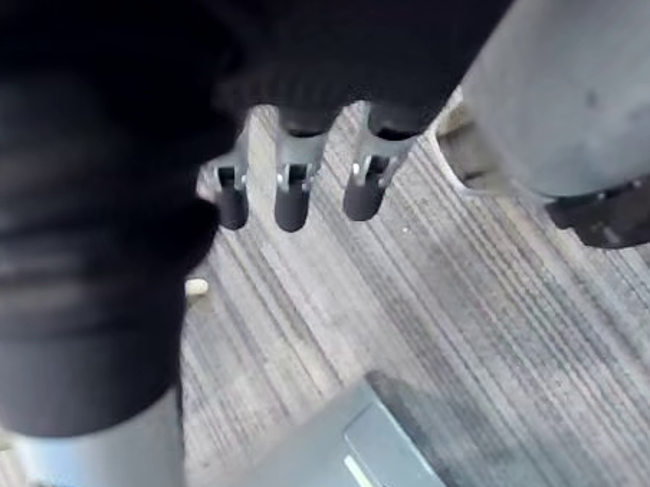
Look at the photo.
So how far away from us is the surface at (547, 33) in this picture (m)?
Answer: about 0.123 m
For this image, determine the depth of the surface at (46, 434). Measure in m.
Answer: about 0.051 m
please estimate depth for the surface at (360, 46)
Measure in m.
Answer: about 0.071 m
